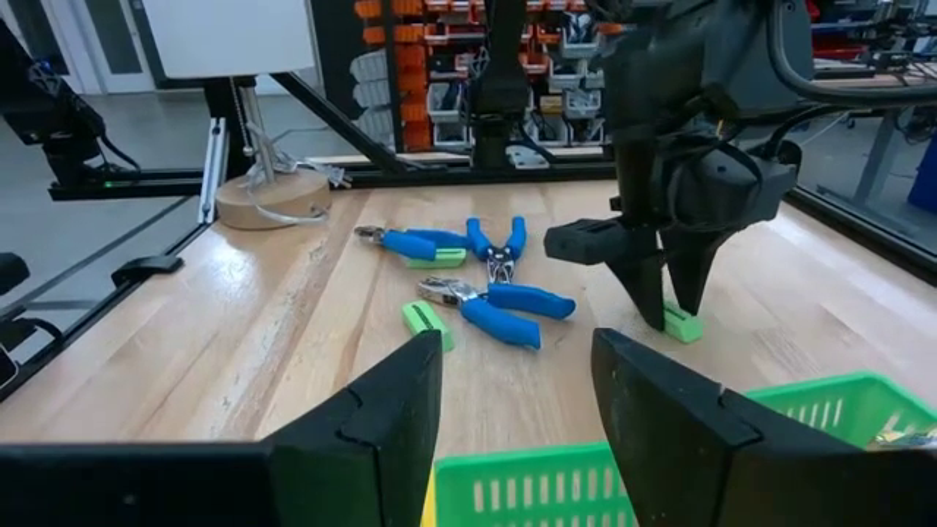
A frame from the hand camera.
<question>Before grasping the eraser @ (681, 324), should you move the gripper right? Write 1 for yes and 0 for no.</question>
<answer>1</answer>
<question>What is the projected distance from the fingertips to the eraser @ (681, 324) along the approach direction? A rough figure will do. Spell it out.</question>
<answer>Twenty-two centimetres</answer>
